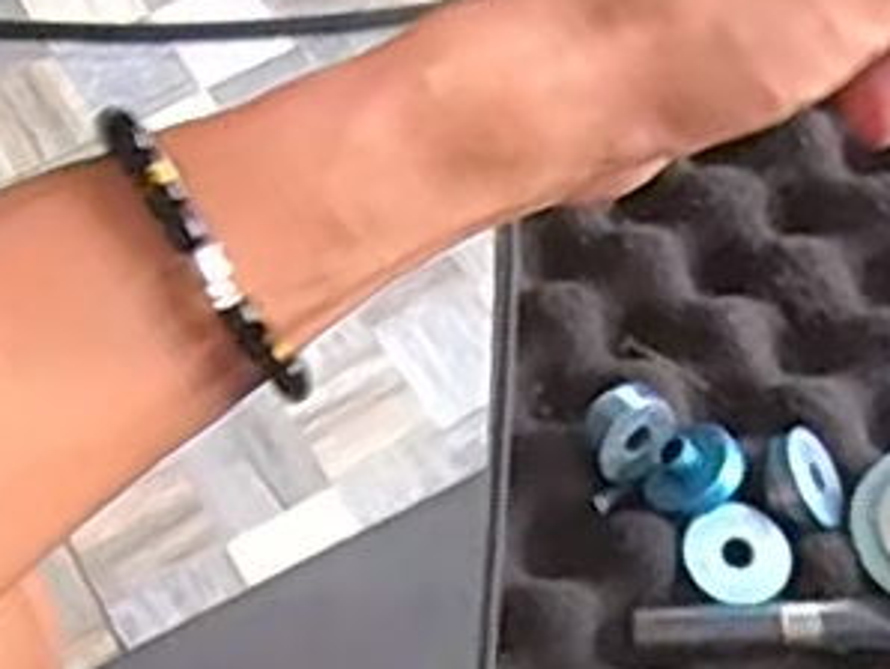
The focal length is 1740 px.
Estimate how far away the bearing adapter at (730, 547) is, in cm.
42.9
